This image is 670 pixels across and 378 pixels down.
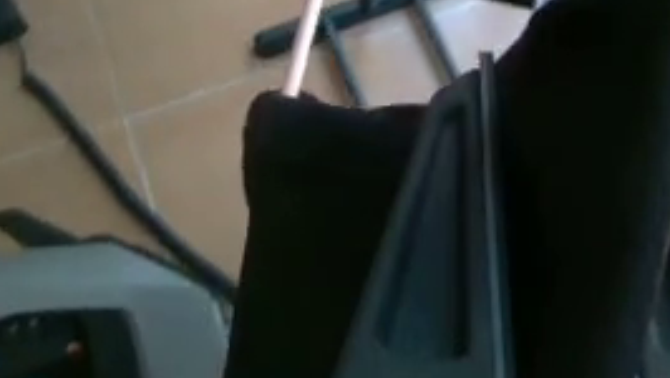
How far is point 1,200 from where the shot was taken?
1.293m

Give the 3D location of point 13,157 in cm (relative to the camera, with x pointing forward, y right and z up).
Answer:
(131.2, -47.3, 5.0)

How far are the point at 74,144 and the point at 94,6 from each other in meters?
0.235

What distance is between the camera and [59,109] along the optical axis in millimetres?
1321

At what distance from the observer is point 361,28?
1.347 metres

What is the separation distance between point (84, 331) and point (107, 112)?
1.406ft

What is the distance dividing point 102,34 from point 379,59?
1.447 feet

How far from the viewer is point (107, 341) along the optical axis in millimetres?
1000

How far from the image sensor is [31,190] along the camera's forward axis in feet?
4.254

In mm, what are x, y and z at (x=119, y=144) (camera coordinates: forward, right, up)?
(1311, -321, 69)

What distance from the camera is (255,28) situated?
134.5cm

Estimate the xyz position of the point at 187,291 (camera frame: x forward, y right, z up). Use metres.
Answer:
(1.008, -0.167, -0.119)

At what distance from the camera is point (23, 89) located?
1338 mm

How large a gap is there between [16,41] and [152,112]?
249 mm

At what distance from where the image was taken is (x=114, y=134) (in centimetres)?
131.6

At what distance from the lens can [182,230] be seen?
1.272 meters
